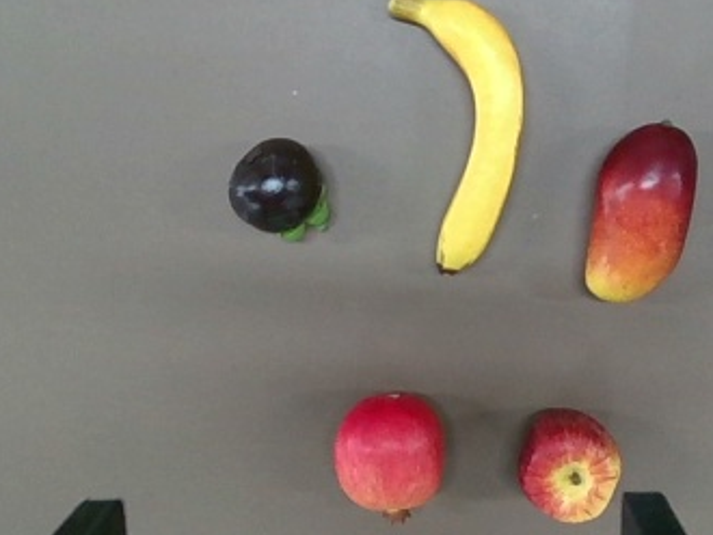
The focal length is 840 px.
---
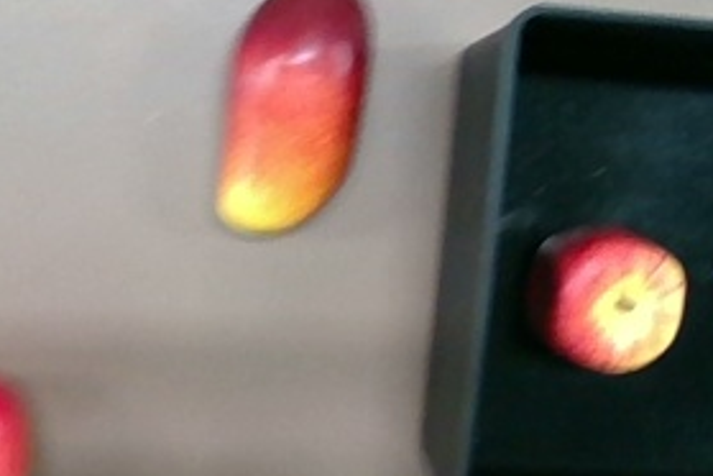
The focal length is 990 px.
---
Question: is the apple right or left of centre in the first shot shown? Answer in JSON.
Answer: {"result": "right"}

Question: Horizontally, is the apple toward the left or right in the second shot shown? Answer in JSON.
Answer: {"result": "right"}

